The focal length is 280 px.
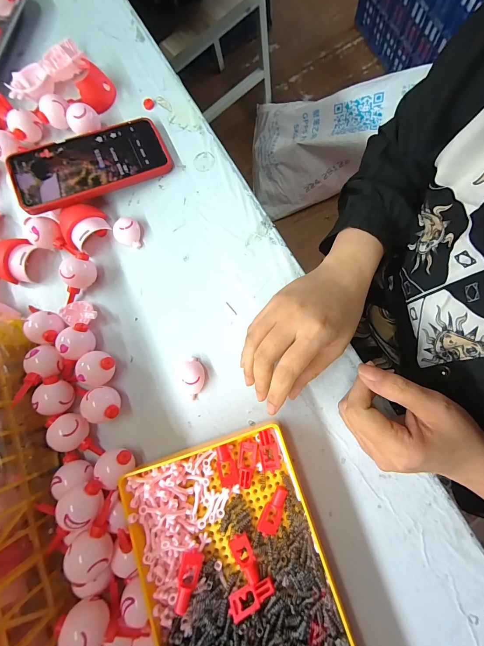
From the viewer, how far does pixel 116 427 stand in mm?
303

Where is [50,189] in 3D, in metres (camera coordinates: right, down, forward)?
(-0.205, -0.143, 0.308)

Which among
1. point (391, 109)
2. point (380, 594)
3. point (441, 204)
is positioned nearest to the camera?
point (441, 204)

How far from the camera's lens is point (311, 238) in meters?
1.054

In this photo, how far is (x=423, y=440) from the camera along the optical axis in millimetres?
194

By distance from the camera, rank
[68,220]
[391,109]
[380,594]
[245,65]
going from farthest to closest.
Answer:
[245,65] → [391,109] → [68,220] → [380,594]

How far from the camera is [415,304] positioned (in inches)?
10.56

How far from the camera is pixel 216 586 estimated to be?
0.246 metres

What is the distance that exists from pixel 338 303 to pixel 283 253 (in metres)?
0.096

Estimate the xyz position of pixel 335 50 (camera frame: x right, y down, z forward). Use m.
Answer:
(0.389, -1.128, 1.124)

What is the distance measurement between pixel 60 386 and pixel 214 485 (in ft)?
0.596

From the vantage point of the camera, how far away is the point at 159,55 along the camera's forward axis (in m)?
0.359

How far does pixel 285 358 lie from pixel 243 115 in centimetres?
130.5

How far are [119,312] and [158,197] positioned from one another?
0.460 feet

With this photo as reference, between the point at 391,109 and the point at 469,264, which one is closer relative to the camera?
the point at 469,264

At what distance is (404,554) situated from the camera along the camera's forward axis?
246mm

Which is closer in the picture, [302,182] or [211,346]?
[211,346]

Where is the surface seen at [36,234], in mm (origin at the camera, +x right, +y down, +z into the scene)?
(-221, -97, 313)

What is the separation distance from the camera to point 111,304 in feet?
1.060

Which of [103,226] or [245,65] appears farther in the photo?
[245,65]

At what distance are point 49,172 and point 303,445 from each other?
39.0cm

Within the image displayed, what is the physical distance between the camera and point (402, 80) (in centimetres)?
74.5

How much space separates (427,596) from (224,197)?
16.47 inches
